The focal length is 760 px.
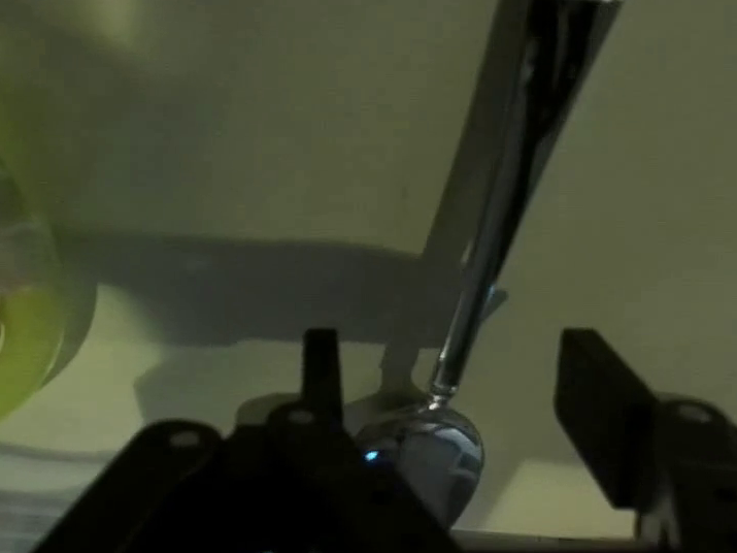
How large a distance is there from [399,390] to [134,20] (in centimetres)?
12.8

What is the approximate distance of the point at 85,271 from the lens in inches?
6.90

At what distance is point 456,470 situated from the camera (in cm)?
22.6

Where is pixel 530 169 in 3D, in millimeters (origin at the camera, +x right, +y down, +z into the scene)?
(30, -20, 146)

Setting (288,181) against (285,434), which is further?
(288,181)

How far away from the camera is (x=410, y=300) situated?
0.613 feet

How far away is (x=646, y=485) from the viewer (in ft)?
0.428

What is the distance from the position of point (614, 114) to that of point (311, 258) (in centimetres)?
7.1

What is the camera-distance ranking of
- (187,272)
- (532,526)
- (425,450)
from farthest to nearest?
(532,526) → (425,450) → (187,272)

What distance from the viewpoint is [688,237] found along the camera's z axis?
0.572 ft

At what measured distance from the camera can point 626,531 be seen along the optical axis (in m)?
0.301

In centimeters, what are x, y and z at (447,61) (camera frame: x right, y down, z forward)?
(1.4, -3.8, 13.6)

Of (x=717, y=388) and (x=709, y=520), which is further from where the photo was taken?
(x=717, y=388)

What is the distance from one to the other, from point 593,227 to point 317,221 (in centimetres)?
6.1

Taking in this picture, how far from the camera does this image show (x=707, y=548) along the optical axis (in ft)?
0.295

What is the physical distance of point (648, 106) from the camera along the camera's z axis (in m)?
0.146

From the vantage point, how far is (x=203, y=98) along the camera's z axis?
14.0cm

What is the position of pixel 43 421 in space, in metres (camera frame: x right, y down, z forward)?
(-0.101, 0.045, 0.228)

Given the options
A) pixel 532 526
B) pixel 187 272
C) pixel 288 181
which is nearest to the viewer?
pixel 288 181

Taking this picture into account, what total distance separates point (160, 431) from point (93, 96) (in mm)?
65

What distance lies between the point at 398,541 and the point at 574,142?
93mm

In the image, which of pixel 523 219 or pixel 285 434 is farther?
pixel 523 219

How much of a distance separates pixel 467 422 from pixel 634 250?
0.241 ft
